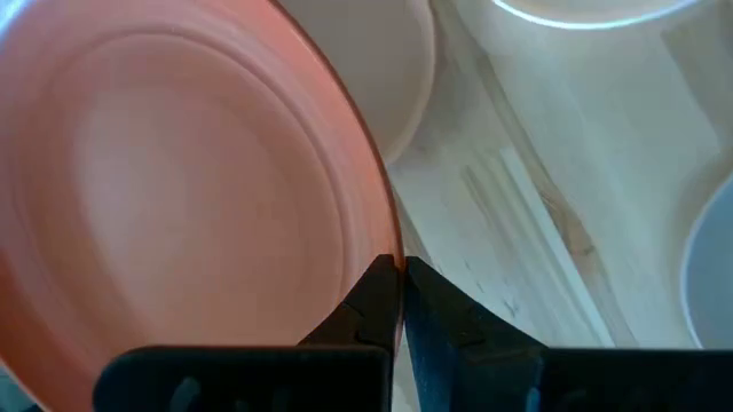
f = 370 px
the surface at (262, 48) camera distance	11.3 cm
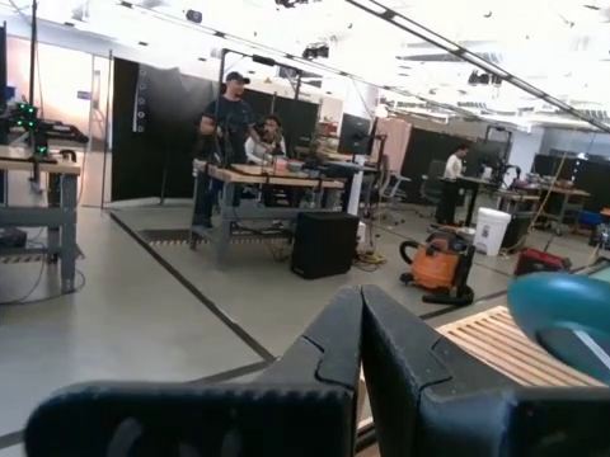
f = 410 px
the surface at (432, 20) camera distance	435.4 cm
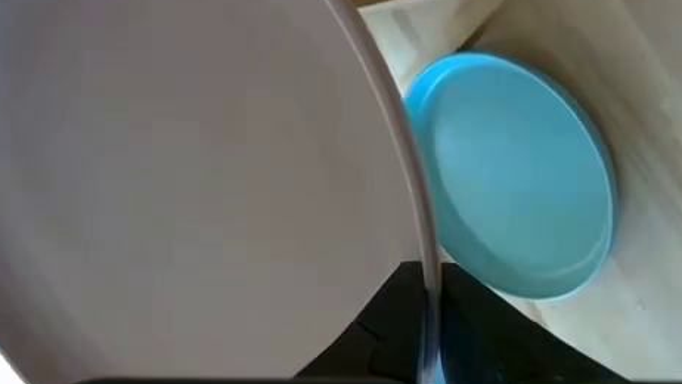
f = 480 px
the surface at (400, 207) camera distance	10.8 cm
